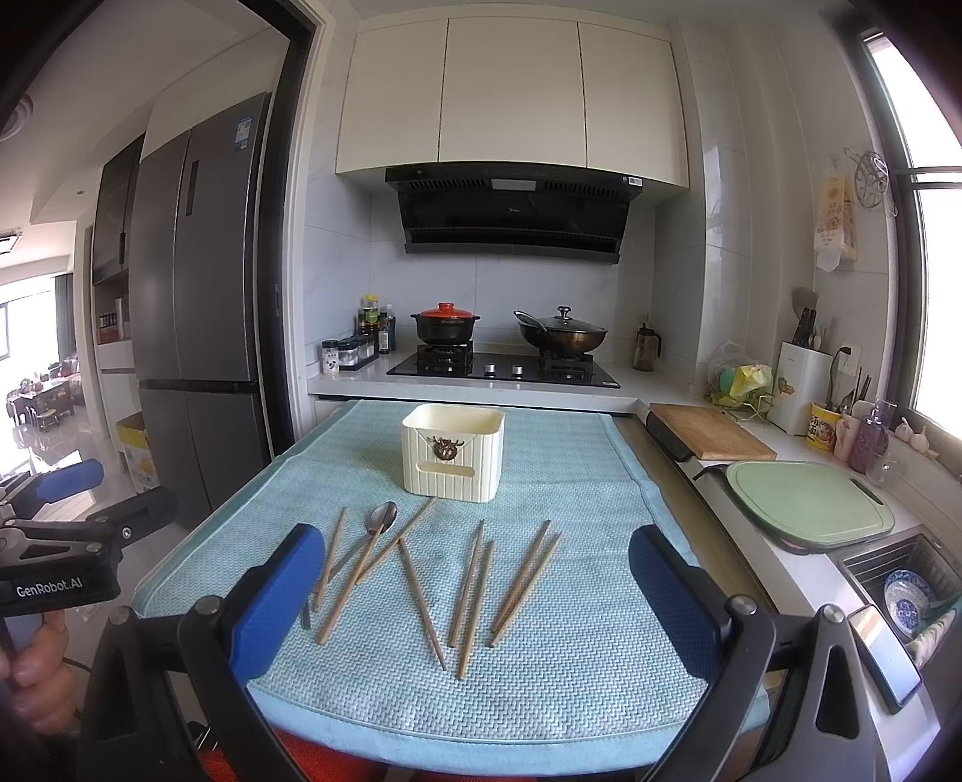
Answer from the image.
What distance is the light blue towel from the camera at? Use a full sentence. The distance between the lens and the light blue towel is 11.0 inches.
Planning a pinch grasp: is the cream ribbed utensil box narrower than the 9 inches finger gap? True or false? True.
